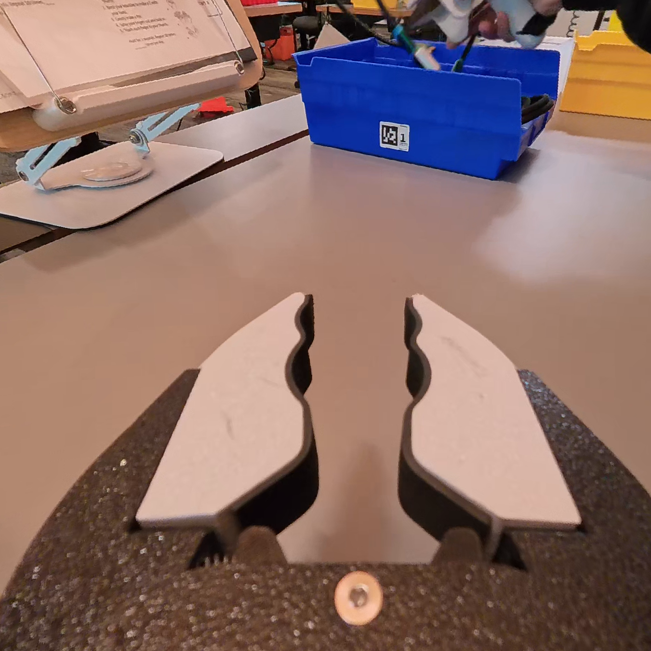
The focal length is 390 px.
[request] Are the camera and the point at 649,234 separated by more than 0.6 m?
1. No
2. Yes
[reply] 1. No
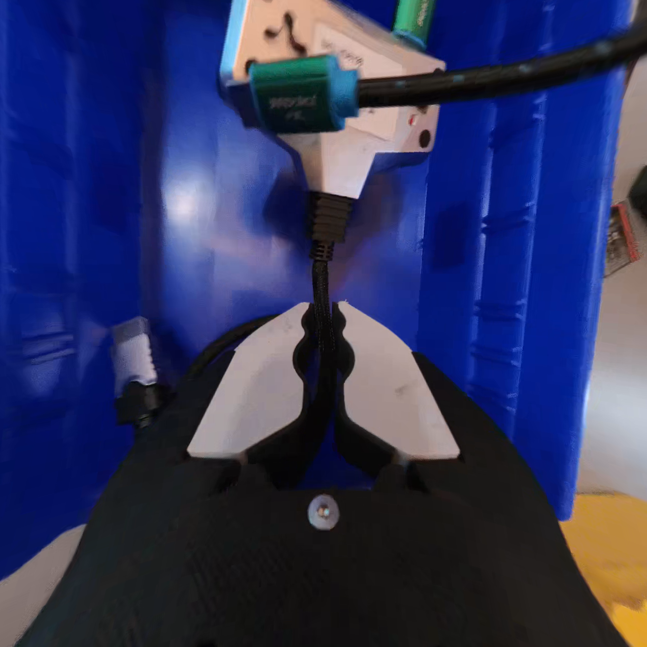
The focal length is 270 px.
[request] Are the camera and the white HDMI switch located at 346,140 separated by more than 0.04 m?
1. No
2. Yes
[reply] 2. Yes
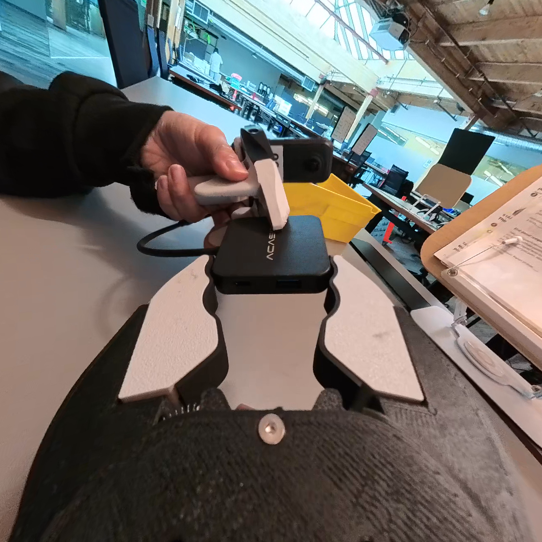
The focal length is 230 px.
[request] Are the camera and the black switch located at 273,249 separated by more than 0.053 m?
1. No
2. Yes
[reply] 2. Yes
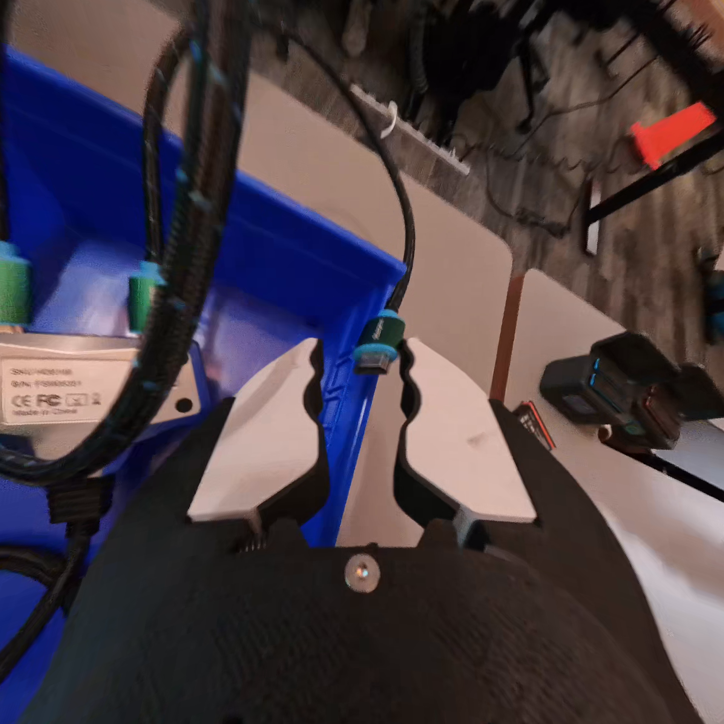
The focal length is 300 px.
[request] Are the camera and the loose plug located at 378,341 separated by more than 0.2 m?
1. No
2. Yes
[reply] 1. No
